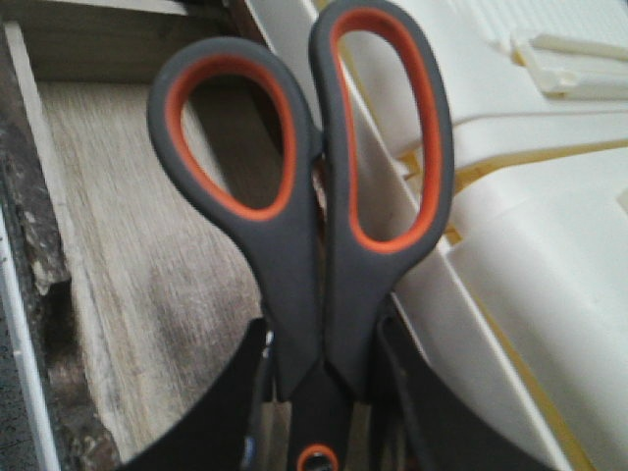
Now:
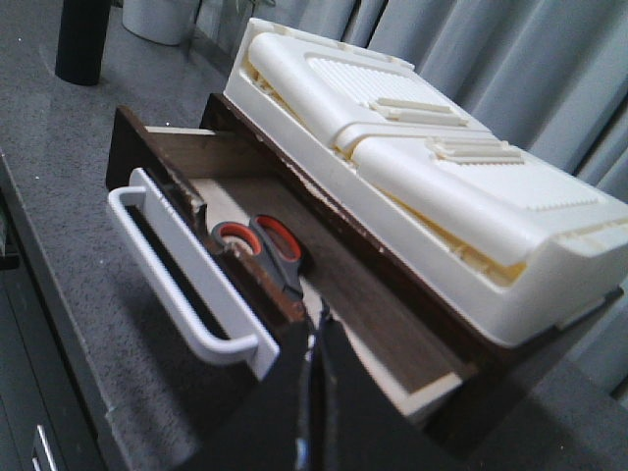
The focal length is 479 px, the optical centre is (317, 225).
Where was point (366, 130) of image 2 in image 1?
[497, 138]
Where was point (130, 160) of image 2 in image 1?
out of view
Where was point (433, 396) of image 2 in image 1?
out of view
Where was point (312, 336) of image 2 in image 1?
on the gripper
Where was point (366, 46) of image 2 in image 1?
out of view
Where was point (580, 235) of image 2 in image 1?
out of view
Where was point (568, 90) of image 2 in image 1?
out of view
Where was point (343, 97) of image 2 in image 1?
[465, 24]
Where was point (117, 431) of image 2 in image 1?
out of view
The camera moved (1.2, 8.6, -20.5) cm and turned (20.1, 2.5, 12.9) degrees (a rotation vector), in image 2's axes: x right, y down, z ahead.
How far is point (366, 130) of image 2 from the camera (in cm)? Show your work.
Match in image 1: (497, 138)
Lens distortion: small
Corrected for the turn = (497, 138) rotated by (-20.1, -2.5, -12.9) degrees = (467, 272)
Parallax in y = 272 - 130 = 142 px
Pixels from centre = 272 - 225 = 47 px
Depth = (focal length × move down - pixels from centre × move ahead) / parallax = (479 × 8.6 - 47 × (-20.5)) / 142 = (4119.4 - (-963.5)) / 142 = 5082.9 / 142 = 35.8 cm
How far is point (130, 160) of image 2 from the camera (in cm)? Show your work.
Match in image 1: out of view, so can't triangulate
Depth ≈ 37.3 cm
